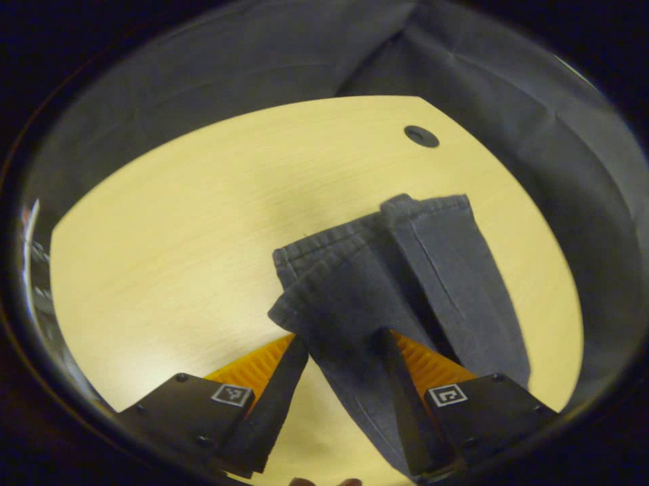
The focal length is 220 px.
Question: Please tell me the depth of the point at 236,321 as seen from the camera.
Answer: 17.8 cm.

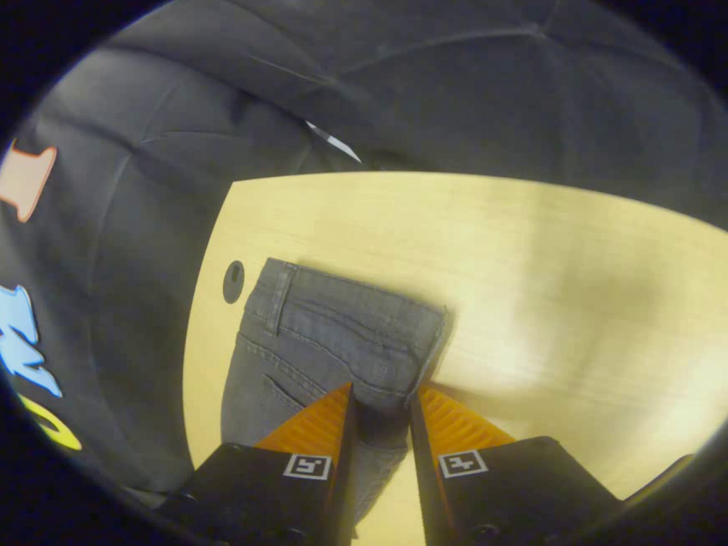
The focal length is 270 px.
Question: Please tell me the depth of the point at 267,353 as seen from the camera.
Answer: 18.7 cm.

